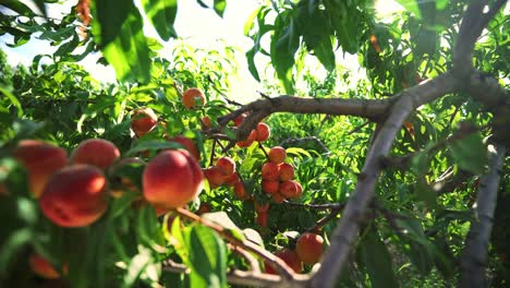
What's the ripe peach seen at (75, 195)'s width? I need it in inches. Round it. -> I'd estimate 3 inches.
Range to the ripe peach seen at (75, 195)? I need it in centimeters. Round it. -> 77 centimeters or so.
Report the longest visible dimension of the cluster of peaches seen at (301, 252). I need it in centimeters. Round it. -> About 13 centimeters, I think.
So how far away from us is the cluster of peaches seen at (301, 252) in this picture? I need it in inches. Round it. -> It's roughly 52 inches from the lens.
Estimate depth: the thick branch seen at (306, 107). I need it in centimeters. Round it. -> About 130 centimeters.
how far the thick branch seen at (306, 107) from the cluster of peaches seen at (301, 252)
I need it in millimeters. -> Straight line: 293 millimeters.
